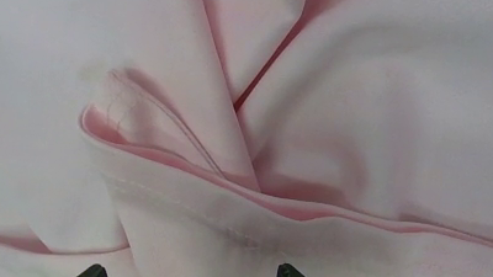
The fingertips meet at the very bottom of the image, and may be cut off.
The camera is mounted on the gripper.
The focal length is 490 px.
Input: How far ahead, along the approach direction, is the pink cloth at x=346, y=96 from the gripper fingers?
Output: 5.7 centimetres
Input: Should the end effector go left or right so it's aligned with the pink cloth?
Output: Right
